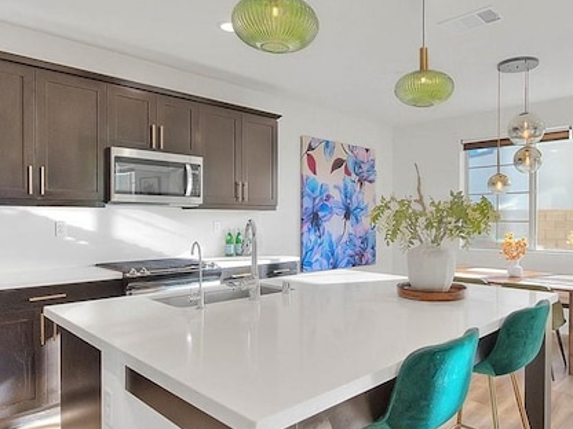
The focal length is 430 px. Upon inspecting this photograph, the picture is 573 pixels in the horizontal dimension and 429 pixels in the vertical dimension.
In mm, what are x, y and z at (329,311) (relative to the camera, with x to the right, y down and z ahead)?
(181, 403, 1792)

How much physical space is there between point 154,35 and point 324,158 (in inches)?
101

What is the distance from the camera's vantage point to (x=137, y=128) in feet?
11.2

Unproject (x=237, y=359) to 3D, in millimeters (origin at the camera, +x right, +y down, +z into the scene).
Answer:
(-134, 402, 1201)

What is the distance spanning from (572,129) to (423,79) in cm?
361

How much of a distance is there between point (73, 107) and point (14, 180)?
2.11 feet

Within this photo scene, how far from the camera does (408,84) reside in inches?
85.1

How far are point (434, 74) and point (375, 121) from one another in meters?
3.89

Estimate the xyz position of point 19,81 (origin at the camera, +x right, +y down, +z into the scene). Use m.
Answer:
(-1.71, -0.86, 2.86)

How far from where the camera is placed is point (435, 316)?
1.72m

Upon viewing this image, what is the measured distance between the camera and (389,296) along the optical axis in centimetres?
213

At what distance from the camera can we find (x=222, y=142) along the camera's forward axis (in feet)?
13.0

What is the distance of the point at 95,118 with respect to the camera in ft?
10.5

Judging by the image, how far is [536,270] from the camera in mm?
4839

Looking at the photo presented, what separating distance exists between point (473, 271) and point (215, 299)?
125 inches

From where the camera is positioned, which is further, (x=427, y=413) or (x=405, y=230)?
(x=405, y=230)

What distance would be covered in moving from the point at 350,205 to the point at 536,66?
2.55 m

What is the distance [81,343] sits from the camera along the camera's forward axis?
1.69 m

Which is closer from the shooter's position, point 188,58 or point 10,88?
point 10,88

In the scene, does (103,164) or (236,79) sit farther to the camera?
(236,79)

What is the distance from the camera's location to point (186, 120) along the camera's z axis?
3723mm

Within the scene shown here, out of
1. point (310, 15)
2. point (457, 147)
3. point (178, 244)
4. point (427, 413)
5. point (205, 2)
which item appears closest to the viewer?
point (427, 413)

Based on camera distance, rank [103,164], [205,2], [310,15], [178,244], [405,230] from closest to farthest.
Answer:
1. [310,15]
2. [405,230]
3. [205,2]
4. [103,164]
5. [178,244]
